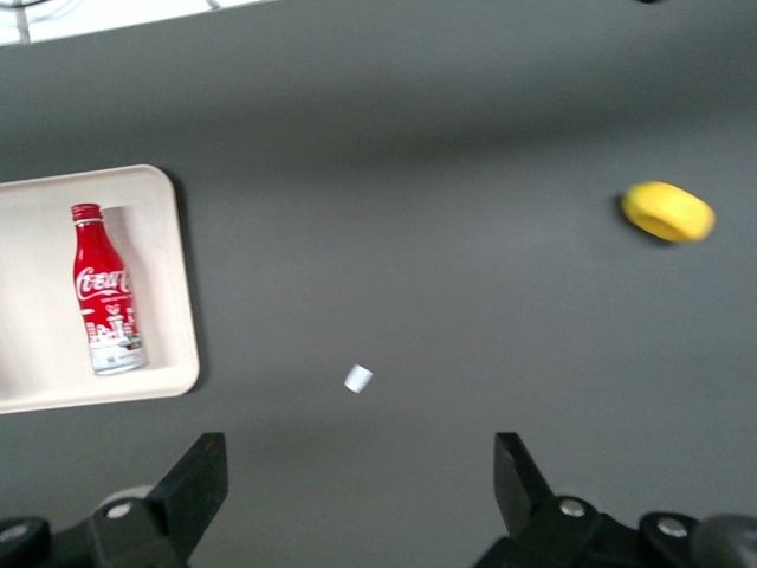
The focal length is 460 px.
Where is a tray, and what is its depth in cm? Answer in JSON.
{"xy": [45, 369], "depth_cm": 54.4}
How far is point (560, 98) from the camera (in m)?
0.50
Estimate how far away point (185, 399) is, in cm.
53.8
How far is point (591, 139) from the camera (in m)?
0.50
